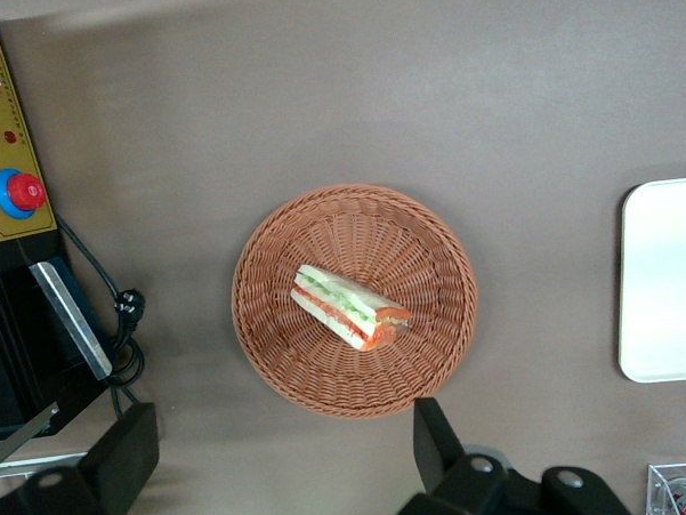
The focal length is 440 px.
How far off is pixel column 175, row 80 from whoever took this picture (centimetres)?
about 54.0 cm
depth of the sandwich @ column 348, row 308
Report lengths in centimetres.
about 48.1 cm
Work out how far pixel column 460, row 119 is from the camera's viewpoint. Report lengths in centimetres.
about 53.3 cm
